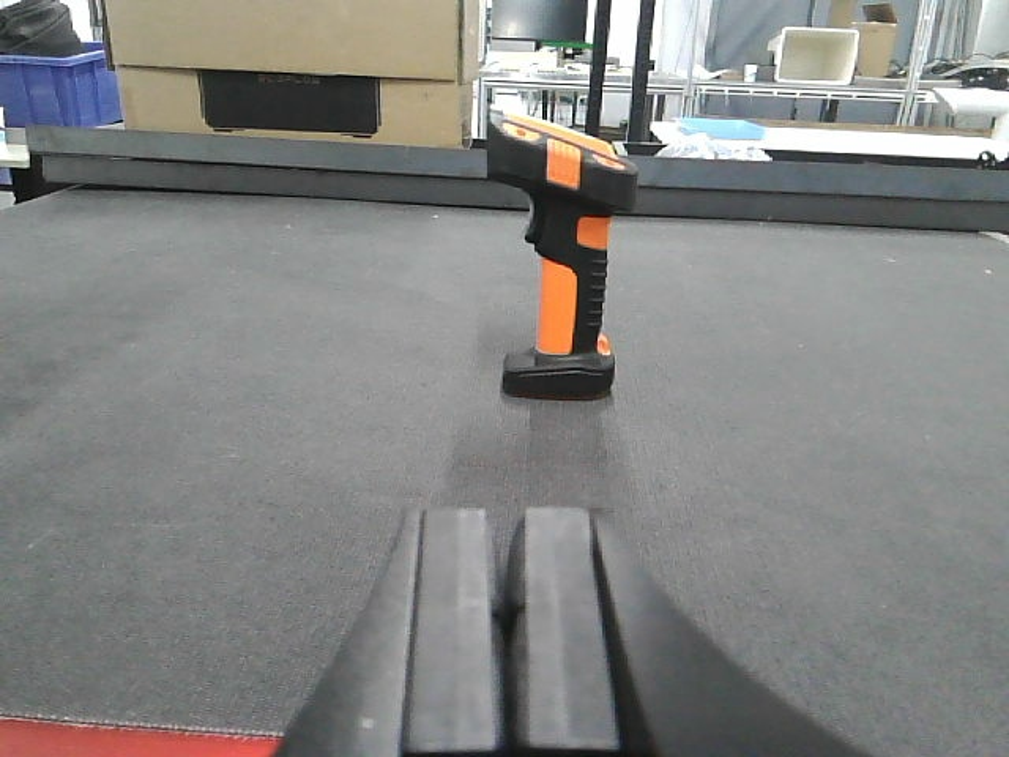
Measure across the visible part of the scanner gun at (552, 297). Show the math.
True size ≈ 17.6 cm
Edge pixels: (546, 397), (564, 128)
Size in the image = sqrt((564 - 546)^2 + (397 - 128)^2) = 270 px
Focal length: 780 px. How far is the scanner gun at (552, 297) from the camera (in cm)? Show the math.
Distance = focal length * true size / size in the image = 780 * 17.6 / 270 = 50.8 cm
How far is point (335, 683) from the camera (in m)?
0.079
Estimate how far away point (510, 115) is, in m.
0.472
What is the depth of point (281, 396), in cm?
52.2
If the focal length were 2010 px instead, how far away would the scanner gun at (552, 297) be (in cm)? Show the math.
Distance = focal length * true size / size in the image = 2010 * 17.6 / 270 = 131.0 cm
